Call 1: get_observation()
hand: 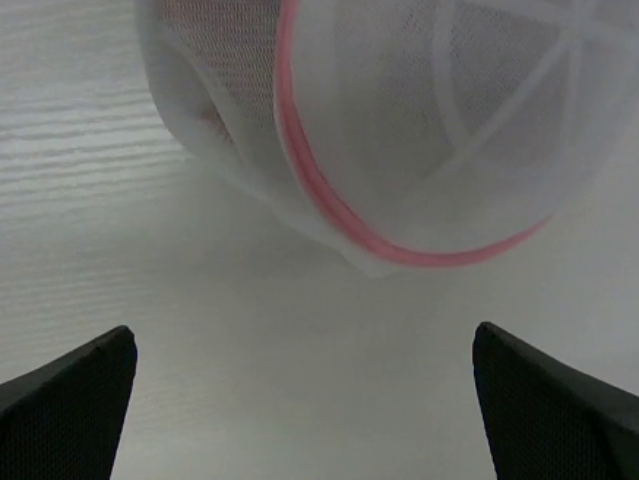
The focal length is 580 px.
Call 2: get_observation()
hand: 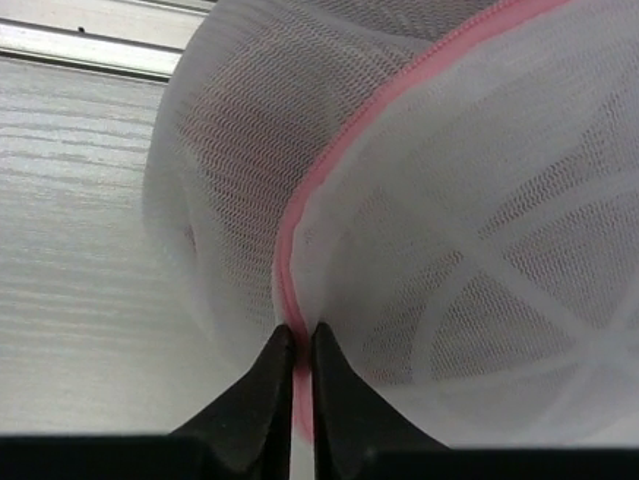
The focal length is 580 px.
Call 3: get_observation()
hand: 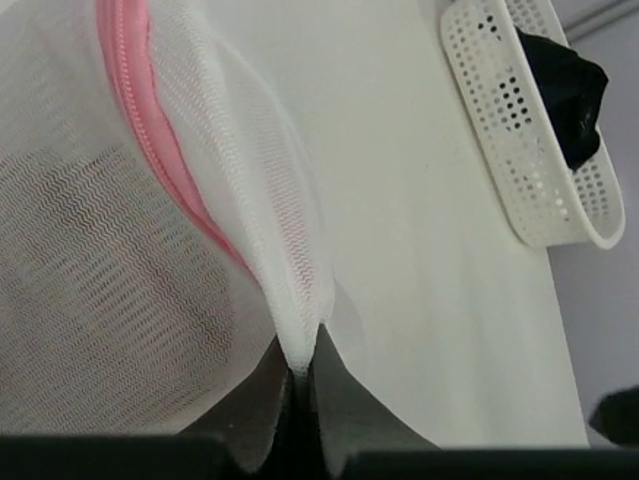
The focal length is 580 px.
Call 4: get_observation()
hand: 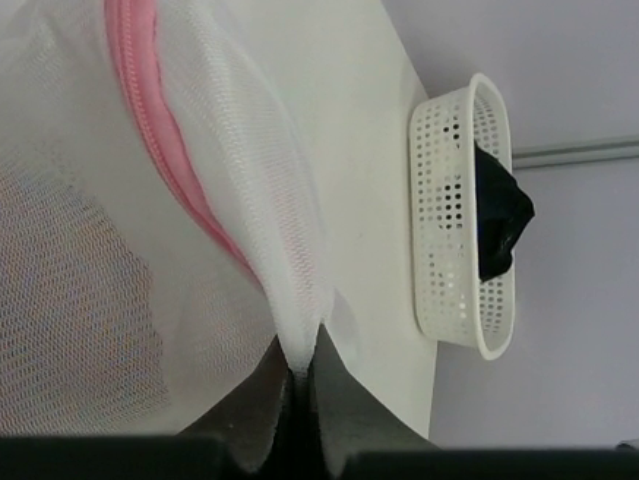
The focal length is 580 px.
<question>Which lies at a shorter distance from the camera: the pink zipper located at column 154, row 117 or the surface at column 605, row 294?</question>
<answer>pink zipper located at column 154, row 117</answer>
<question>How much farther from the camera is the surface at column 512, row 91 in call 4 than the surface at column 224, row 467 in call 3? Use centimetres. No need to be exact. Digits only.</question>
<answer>76</answer>
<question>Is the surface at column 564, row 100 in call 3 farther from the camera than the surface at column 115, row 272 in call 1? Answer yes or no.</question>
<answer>yes</answer>
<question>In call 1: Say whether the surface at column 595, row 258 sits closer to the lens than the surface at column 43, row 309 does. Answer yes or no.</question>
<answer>no</answer>
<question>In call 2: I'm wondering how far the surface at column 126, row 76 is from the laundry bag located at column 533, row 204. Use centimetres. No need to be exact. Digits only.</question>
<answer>13</answer>
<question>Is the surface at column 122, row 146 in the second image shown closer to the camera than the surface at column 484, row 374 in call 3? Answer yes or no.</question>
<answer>yes</answer>
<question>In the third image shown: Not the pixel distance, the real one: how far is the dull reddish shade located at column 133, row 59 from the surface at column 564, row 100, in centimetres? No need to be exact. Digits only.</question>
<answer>67</answer>
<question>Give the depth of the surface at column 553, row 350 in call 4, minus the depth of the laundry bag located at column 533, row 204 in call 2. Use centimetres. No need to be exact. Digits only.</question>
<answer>64</answer>
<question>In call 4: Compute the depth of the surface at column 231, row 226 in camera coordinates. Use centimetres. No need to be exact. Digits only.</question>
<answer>11</answer>
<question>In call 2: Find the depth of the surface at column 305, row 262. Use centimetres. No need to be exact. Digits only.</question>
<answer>15</answer>
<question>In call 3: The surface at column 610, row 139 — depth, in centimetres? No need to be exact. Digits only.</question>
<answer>80</answer>
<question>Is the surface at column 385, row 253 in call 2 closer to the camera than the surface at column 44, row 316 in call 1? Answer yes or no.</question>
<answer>yes</answer>
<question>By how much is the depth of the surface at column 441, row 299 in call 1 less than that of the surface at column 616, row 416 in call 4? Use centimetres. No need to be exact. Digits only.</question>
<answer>47</answer>
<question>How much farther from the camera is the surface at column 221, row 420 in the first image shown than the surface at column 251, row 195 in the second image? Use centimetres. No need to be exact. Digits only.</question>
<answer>9</answer>
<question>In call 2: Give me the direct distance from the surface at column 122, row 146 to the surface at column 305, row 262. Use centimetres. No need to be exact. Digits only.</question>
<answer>8</answer>
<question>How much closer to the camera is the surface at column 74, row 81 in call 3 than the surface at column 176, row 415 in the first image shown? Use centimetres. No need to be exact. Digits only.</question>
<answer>11</answer>
